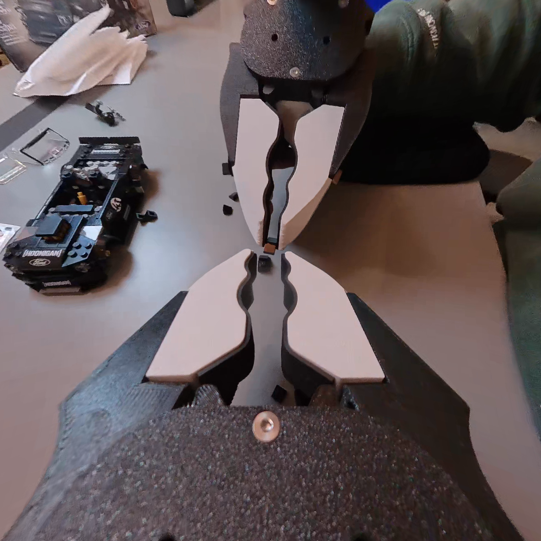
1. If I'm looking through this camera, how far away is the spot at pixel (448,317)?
About 175 mm.
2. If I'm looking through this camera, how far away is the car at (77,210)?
About 196 mm.
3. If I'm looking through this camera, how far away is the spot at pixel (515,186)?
About 197 mm.
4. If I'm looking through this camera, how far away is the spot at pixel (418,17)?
About 200 mm.
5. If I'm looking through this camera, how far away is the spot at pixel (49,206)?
About 201 mm.
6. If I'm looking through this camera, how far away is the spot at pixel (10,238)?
About 213 mm.
